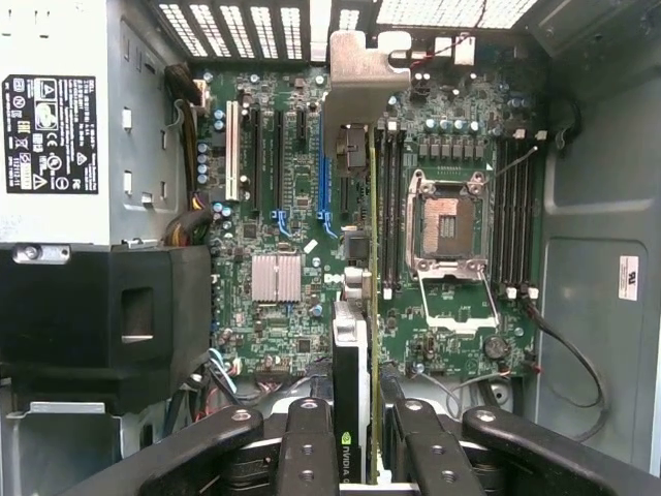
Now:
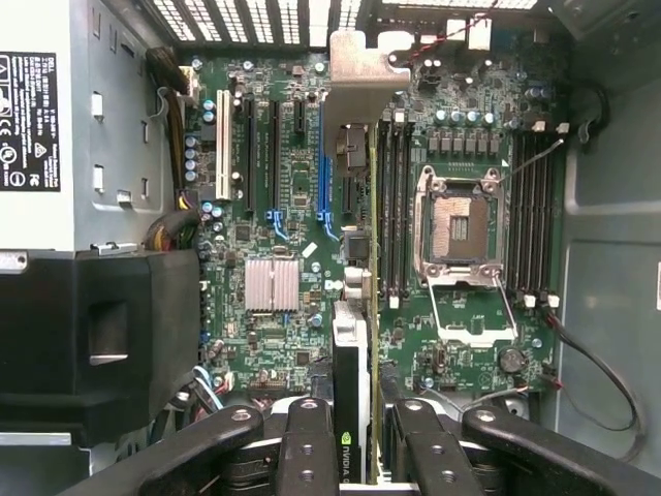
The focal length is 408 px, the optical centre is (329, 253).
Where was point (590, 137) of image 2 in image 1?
[565, 144]
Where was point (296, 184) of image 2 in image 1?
[299, 186]
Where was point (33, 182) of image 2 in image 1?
[75, 186]
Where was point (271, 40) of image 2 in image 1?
[275, 56]
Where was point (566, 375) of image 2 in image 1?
[545, 361]
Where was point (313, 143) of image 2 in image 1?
[314, 148]
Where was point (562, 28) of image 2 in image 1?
[538, 46]
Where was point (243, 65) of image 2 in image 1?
[250, 78]
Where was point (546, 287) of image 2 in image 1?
[527, 280]
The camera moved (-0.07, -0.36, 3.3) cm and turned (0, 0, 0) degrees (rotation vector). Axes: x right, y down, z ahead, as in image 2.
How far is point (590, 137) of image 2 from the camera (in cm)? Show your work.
Same point in image 1: (565, 144)
Lens distortion: small
Corrected for the turn = (565, 144) rotated by (0, 0, 0) degrees = (565, 144)
Parallax in x = 565 - 590 = -25 px
Pixels from centre = 565 - 329 = 236 px
Depth = (focal length * move right - pixels from centre * move ahead) / parallax = (408 * (-0.07) - 236 * 3.3) / (-25) = (-28.56 - 778.8) / (-25) = -807.36 / (-25) = 32.3 cm
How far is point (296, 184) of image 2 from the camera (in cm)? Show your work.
Same point in image 1: (299, 186)
Lens distortion: small
Corrected for the turn = (299, 186) rotated by (0, 0, 0) degrees = (299, 186)
Parallax in x = 299 - 296 = 3 px, too small to triangulate
Estimated depth ~ 33.9 cm
